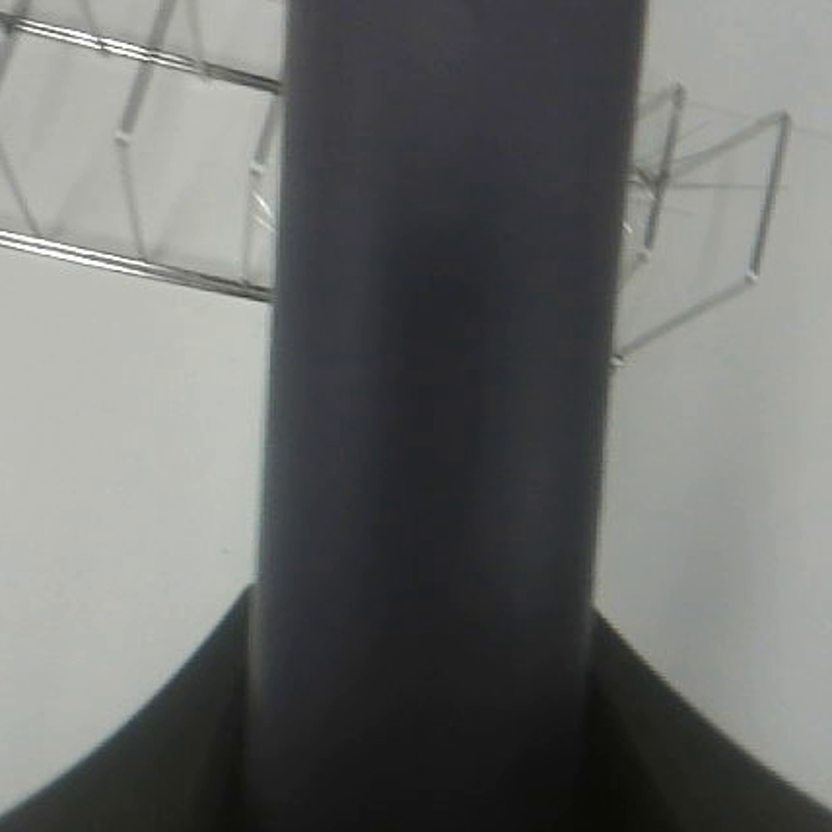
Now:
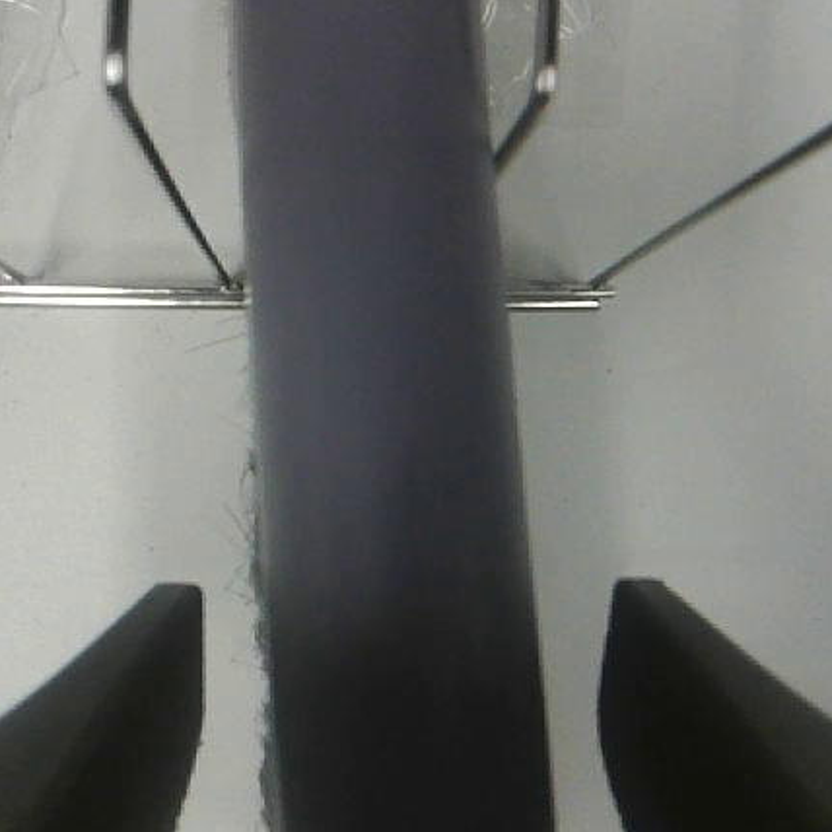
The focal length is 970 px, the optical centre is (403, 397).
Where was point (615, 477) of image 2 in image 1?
[618, 469]
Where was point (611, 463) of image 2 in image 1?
[617, 461]
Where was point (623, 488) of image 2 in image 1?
[621, 476]
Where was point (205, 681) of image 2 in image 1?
on the gripper
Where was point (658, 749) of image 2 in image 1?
on the gripper
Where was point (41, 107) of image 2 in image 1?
hidden
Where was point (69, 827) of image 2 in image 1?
on the gripper
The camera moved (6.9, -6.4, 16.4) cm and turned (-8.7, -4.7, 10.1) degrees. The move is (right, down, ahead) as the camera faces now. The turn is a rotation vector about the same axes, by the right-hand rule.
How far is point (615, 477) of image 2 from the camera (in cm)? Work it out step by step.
Same point in image 1: (618, 469)
Lens distortion: small
With the camera's turn undone = (618, 469) rotated by (8.7, 4.7, -10.1) degrees = (700, 275)
Parallax in y = 275 - 477 = -202 px
Pixels from centre = 275 - 397 = -122 px
Depth = (focal length × move down - pixels from centre × move ahead) / parallax = (970 × (-6.4) - (-122) × 16.4) / (-202) = (-6208 - (-2000.8)) / (-202) = -4207.2 / (-202) = 20.8 cm
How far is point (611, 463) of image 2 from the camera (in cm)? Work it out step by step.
Same point in image 1: (617, 461)
Lens distortion: small
With the camera's turn undone = (617, 461) rotated by (8.7, 4.7, -10.1) degrees = (698, 267)
Parallax in y = 267 - 463 = -196 px
Pixels from centre = 267 - 397 = -130 px
Depth = (focal length × move down - pixels from centre × move ahead) / parallax = (970 × (-6.4) - (-130) × 16.4) / (-196) = (-6208 - (-2132)) / (-196) = -4076 / (-196) = 20.8 cm
